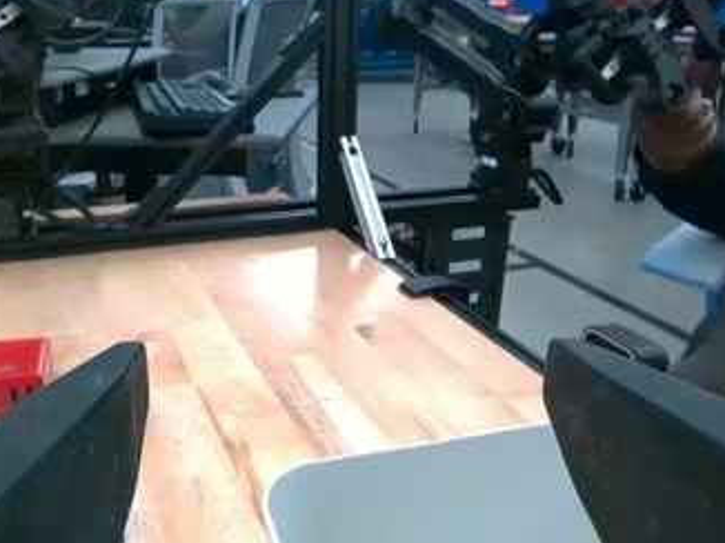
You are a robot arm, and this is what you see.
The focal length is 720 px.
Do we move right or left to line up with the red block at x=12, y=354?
The answer is left.
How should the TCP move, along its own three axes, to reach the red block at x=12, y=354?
Shift 7.2 inches to the left, 6.8 inches down and 12.4 inches forward.
